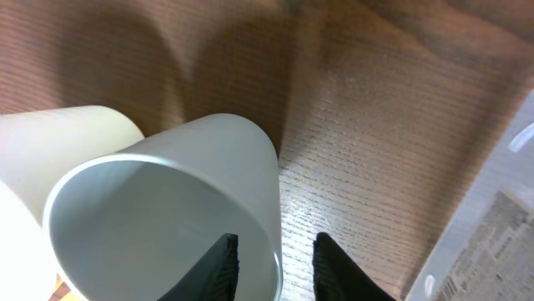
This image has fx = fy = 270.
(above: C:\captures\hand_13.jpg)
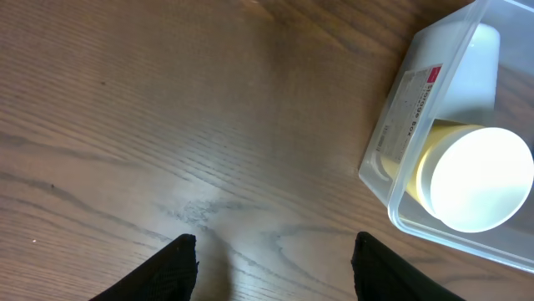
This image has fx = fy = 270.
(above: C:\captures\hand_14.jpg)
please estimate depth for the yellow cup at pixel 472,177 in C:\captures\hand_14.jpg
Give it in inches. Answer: The yellow cup at pixel 472,177 in C:\captures\hand_14.jpg has a depth from the camera of 7.6 inches.
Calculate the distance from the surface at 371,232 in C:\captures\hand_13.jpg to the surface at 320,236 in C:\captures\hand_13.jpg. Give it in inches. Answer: Measured in 3D, the distance from the surface at 371,232 in C:\captures\hand_13.jpg to the surface at 320,236 in C:\captures\hand_13.jpg is 3.7 inches.
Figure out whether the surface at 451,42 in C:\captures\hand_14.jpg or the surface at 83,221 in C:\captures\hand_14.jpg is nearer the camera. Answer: Of the surface at 451,42 in C:\captures\hand_14.jpg and the surface at 83,221 in C:\captures\hand_14.jpg, the one nearer the lens is the surface at 451,42 in C:\captures\hand_14.jpg.
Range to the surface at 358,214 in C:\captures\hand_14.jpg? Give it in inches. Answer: The surface at 358,214 in C:\captures\hand_14.jpg is at a depth of 12.1 inches.
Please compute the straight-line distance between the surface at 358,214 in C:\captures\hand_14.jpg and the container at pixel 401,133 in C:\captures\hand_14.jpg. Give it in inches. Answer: In the real scene, the surface at 358,214 in C:\captures\hand_14.jpg and the container at pixel 401,133 in C:\captures\hand_14.jpg are separated by 4.7 inches, point to point.
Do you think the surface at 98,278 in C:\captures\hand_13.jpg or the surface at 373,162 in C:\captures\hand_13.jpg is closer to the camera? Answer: In the depth comparison of the surface at 98,278 in C:\captures\hand_13.jpg and the surface at 373,162 in C:\captures\hand_13.jpg, the closer one is the surface at 98,278 in C:\captures\hand_13.jpg.
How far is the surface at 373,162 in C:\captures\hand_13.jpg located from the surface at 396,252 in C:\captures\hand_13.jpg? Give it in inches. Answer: Between the surface at 373,162 in C:\captures\hand_13.jpg and the surface at 396,252 in C:\captures\hand_13.jpg, the distance is 2.6 inches.
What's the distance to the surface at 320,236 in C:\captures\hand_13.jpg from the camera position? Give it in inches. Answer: The depth at the surface at 320,236 in C:\captures\hand_13.jpg is 3.5 inches.
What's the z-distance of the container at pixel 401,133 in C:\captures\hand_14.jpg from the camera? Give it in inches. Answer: The container at pixel 401,133 in C:\captures\hand_14.jpg lies at roughly 8.8 inches from the camera.
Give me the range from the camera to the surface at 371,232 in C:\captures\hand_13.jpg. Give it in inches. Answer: The surface at 371,232 in C:\captures\hand_13.jpg lies at roughly 6.6 inches from the camera.
